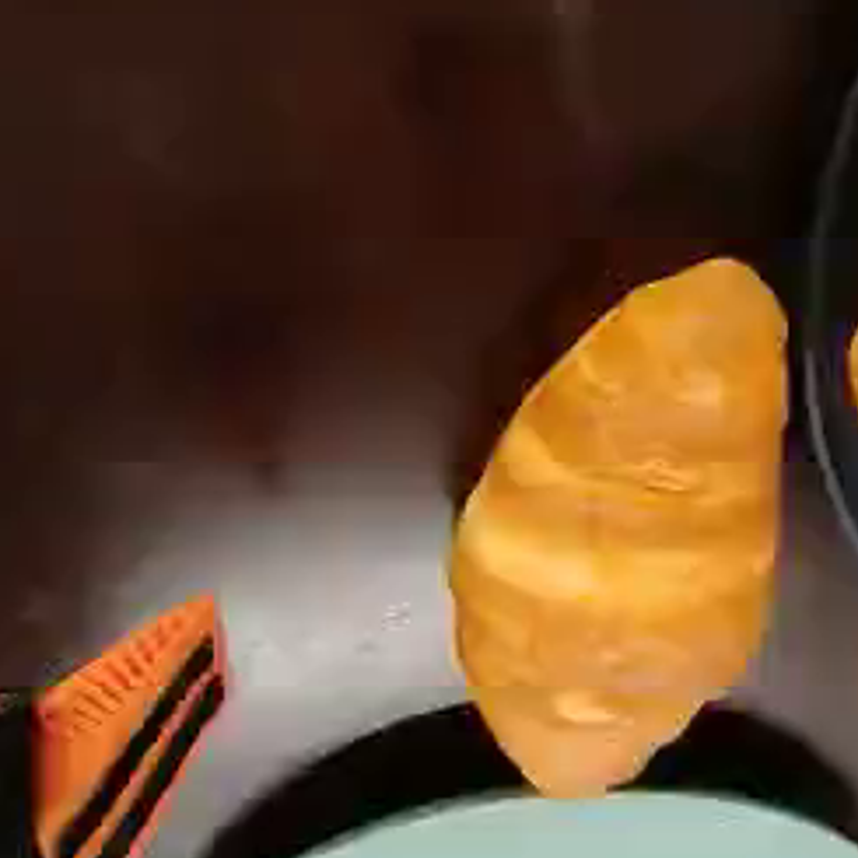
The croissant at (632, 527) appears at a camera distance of 158 millimetres.
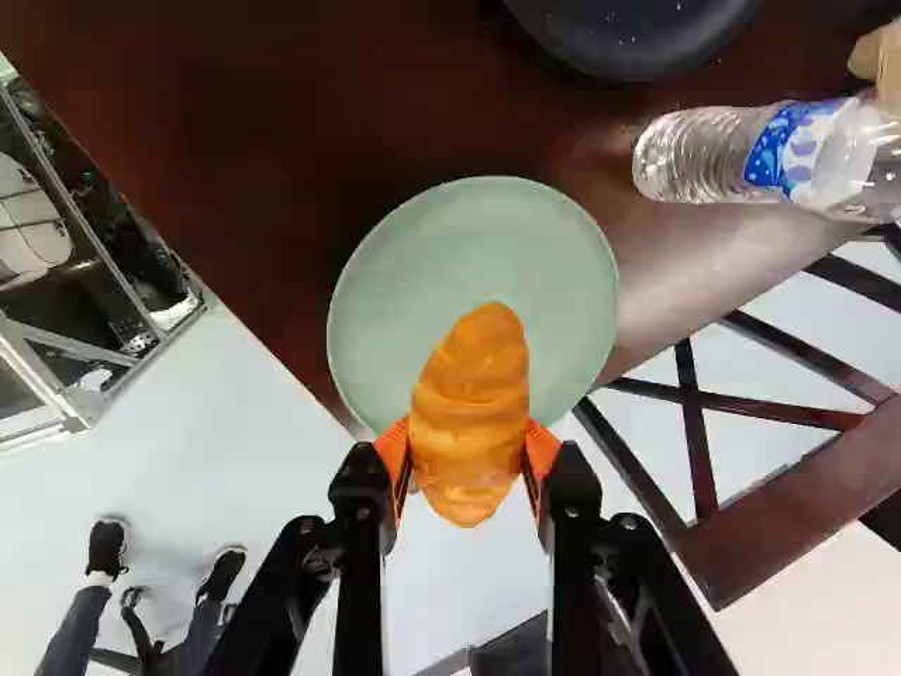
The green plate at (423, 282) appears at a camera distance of 261 millimetres.
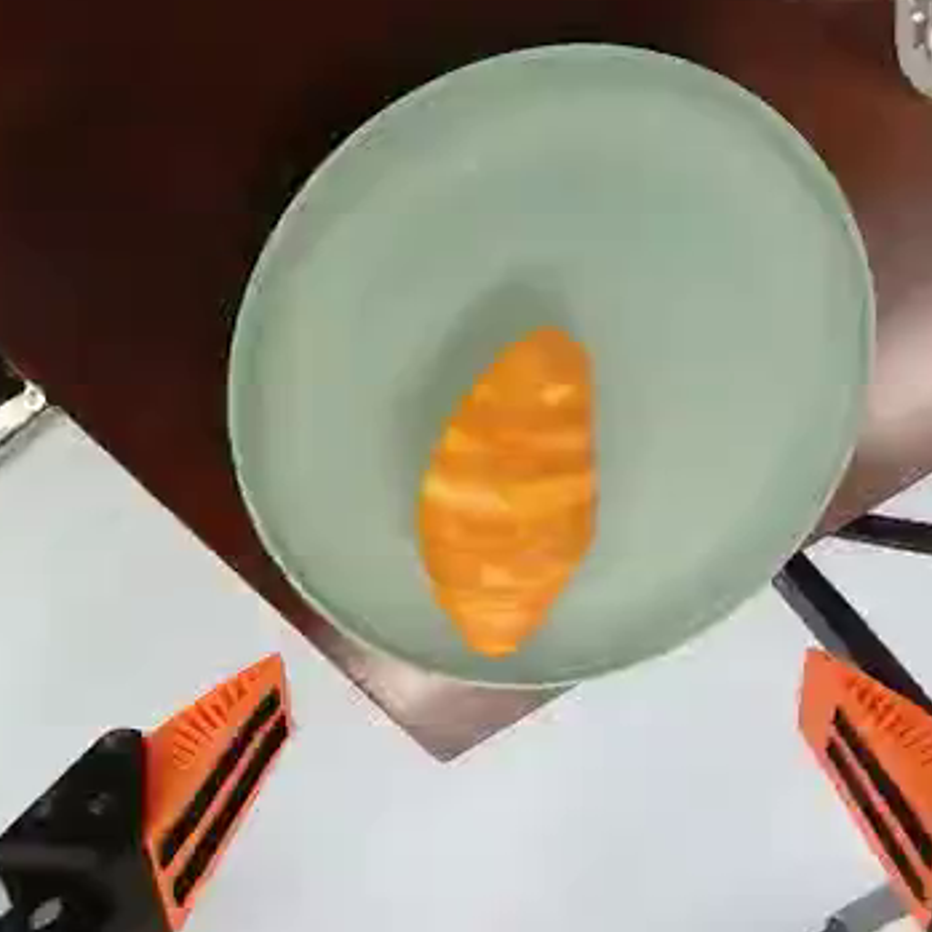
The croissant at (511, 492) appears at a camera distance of 232 millimetres.
